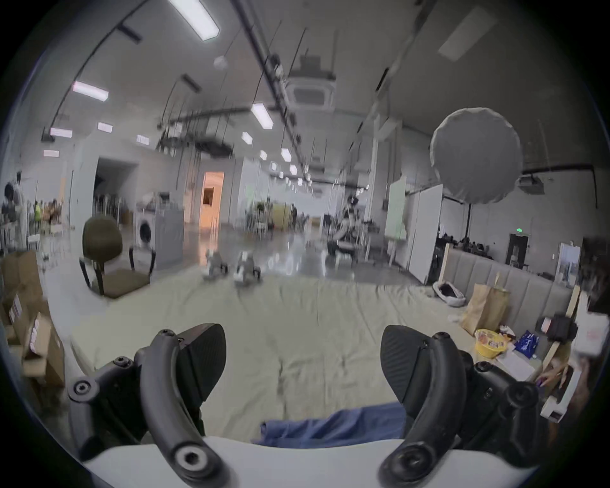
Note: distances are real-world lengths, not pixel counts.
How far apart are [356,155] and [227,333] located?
785.1cm

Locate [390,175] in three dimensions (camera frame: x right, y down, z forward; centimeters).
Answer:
(302.4, -241.9, 569.3)

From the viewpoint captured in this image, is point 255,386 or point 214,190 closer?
point 255,386

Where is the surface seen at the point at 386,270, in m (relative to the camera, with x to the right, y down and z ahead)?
(1.759, 0.572, 3.620)

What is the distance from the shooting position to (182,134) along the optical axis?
5157mm

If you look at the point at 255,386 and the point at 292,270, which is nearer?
the point at 255,386

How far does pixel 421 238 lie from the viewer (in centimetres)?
305.6

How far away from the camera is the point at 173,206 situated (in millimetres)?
2163

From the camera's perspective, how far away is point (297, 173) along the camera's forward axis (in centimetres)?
732.5

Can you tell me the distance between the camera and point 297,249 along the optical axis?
4.76 metres

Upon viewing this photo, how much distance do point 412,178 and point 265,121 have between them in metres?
5.52

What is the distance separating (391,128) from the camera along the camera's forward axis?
12.478 feet

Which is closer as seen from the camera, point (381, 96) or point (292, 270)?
point (292, 270)

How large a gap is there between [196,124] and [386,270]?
319.69 inches

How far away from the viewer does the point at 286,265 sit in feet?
10.85

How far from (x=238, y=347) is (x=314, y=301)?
1.634 ft

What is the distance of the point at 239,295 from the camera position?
0.86 metres

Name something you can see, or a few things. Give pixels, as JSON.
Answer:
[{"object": "blue shirt", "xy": [333, 426]}]
